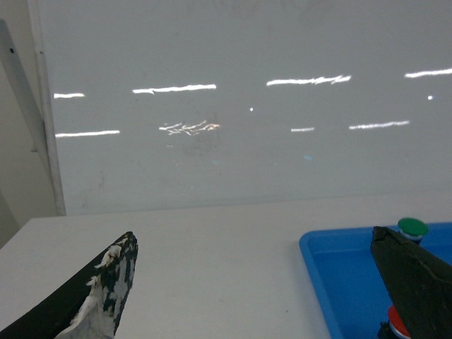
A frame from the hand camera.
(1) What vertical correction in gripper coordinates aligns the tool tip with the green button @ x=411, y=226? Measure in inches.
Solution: Move the gripper 7.5 in down.
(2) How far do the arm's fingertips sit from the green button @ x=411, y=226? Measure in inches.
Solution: The gap is 15.4 in.
